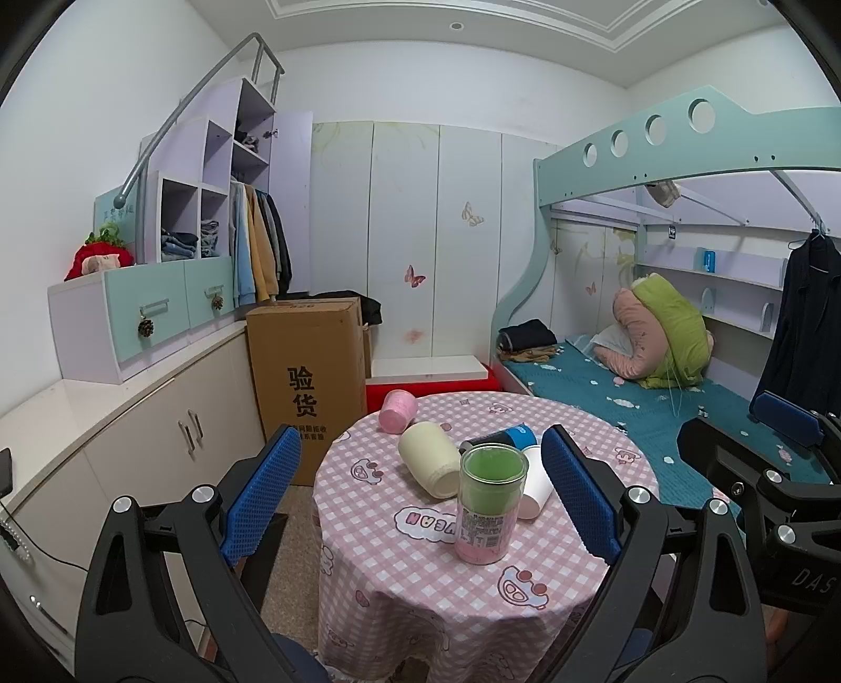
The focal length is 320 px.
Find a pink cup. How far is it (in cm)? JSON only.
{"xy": [398, 411], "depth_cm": 56.2}
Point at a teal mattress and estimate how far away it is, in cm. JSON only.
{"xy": [657, 415], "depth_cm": 105.5}
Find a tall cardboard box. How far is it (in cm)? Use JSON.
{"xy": [308, 378], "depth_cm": 118.7}
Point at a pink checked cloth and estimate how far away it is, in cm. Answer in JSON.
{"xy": [421, 594], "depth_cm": 25.1}
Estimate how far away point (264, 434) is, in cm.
125.0
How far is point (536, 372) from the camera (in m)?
1.569
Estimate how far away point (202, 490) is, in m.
0.067
